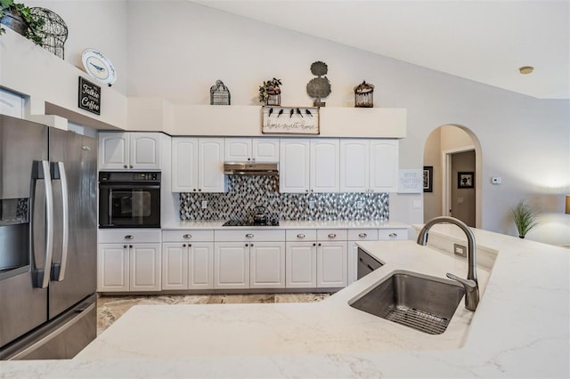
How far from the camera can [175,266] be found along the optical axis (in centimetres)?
313

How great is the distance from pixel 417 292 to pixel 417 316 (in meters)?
0.12

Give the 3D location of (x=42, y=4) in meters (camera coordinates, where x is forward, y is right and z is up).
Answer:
(2.44, -2.34, 1.78)

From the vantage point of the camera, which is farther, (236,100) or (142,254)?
(236,100)

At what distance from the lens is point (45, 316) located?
1375mm

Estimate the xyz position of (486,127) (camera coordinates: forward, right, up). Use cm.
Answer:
(381, 304, 93)

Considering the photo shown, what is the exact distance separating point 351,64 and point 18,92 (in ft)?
12.0

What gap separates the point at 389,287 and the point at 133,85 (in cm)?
408

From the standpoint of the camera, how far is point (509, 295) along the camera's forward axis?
0.95 metres

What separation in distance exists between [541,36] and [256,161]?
3.49 m

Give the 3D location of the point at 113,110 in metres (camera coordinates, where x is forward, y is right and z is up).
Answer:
(2.88, -1.96, 0.90)

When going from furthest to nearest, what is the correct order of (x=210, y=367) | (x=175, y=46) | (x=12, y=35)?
(x=175, y=46)
(x=12, y=35)
(x=210, y=367)

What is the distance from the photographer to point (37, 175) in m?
1.31

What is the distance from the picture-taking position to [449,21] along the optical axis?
2.80 meters

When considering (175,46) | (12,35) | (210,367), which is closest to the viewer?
(210,367)

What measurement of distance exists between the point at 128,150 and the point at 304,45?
281 centimetres

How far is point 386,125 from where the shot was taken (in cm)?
343

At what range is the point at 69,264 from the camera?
1525 mm

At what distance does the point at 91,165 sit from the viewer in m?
1.73

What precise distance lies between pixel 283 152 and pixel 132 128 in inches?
75.4

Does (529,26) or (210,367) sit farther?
(529,26)

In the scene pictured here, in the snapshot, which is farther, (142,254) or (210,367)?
(142,254)

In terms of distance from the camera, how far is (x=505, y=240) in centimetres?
183
